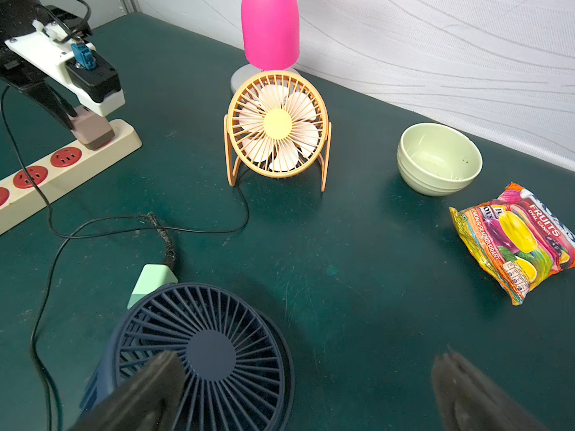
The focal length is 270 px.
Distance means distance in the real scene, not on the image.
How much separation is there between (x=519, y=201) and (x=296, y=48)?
375 millimetres

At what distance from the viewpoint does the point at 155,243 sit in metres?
0.358

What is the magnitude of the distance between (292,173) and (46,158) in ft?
1.145

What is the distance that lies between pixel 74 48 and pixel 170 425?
1.171ft

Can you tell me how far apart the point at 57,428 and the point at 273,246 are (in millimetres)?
258

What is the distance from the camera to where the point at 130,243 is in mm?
357

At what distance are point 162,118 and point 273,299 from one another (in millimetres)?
387

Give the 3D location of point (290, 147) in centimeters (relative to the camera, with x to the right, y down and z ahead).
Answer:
(0.6, -8.6, 36.5)

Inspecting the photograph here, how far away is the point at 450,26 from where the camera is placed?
437 millimetres

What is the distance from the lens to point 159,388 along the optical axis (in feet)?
0.255

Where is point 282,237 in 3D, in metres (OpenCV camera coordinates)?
(-0.005, 0.028, 0.368)

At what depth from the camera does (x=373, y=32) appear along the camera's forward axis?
1.653 feet

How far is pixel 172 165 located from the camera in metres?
0.440

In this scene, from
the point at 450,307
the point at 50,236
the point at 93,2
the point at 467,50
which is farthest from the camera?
the point at 93,2

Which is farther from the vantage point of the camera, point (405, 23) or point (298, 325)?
point (405, 23)

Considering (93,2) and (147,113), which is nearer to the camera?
(147,113)

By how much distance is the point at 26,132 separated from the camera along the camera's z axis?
471 mm

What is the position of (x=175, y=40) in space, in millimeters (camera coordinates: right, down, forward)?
(-279, -412, 691)

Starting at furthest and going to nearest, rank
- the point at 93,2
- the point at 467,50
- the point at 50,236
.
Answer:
the point at 93,2 → the point at 467,50 → the point at 50,236

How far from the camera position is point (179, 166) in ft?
1.440

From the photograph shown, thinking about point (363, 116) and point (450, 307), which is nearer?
point (450, 307)

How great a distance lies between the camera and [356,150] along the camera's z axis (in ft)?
1.559

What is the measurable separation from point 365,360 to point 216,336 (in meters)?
0.169
